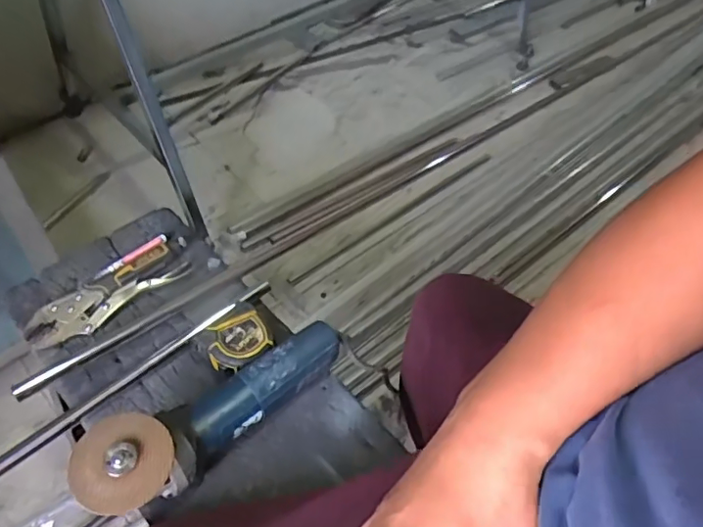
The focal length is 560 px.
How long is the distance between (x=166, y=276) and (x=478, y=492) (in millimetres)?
544

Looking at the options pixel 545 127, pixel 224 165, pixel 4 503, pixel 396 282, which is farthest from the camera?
pixel 545 127

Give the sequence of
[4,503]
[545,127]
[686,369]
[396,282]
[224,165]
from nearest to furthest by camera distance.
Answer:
[686,369], [4,503], [396,282], [224,165], [545,127]

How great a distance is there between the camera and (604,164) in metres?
1.412

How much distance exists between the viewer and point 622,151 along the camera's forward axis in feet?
4.736

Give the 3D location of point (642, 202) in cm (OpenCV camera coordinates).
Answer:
(16.6, -3.5, 32.0)

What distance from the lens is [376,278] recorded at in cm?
124.0

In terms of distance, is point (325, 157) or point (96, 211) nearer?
point (96, 211)

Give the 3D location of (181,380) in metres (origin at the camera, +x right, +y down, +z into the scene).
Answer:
(-0.201, 0.139, 0.667)

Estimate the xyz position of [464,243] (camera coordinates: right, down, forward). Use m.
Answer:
(0.262, -0.047, 1.304)

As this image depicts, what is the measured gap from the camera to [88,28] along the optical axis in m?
1.086

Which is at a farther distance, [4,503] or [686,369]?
[4,503]

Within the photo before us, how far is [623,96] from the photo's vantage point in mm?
1548

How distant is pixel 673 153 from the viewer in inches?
57.09

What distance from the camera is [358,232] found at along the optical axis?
1.304m

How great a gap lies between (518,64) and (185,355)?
1390 millimetres

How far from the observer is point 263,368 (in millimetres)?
606

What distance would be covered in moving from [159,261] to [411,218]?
73.5 cm

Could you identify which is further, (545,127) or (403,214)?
(545,127)

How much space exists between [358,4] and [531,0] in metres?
0.554

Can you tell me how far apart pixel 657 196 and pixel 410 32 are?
1.564 meters

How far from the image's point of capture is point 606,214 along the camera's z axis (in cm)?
136.0

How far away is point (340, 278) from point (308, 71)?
0.677m
